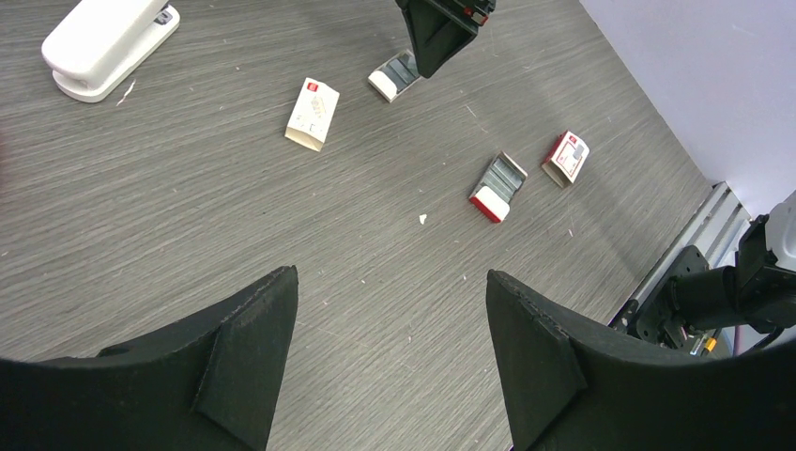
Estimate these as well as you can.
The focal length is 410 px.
Question: If you stretched a string from the white stapler at pixel [112, 32] straight to the small white box at pixel [316, 103], how long would it be?
Answer: 13.9 centimetres.

Question: The small white box at pixel [316, 103]: how wide?
Answer: 3.0 centimetres.

Question: Which lies at the greater depth: the small white box at pixel [316, 103] or the white stapler at pixel [112, 32]?
Answer: The small white box.

